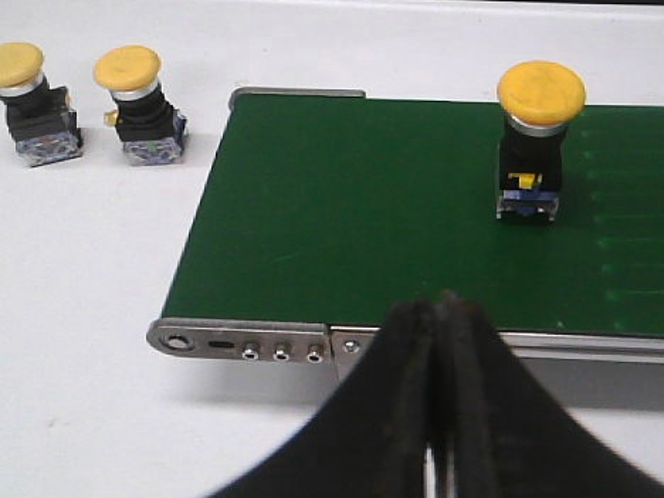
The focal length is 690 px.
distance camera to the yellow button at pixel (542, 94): 304 millimetres.
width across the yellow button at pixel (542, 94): 38 millimetres.
